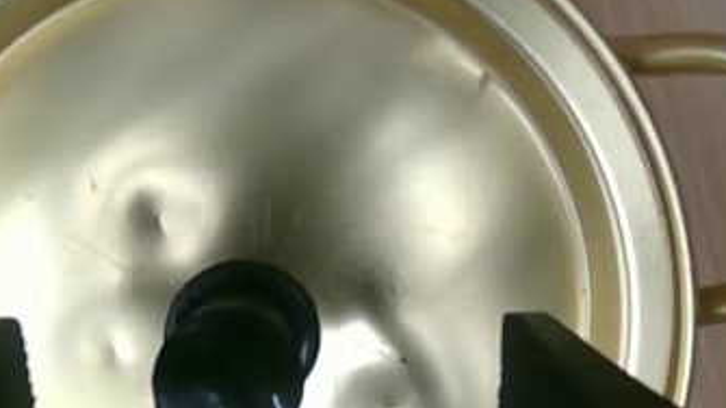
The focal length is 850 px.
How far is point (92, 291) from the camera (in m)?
0.166
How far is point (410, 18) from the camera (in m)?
0.164
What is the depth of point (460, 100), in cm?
16.4
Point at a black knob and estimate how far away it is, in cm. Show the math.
Position in the image: (237, 354)
Edges: (163, 333), (305, 380)
Span in the image = √((305 − 163)² + (380 − 333)²) = 150 px
True span ≈ 2.4 cm
Distance from the camera = focal length × true span ÷ span in the image = 850 × 2.4 ÷ 150 = 13.6 cm
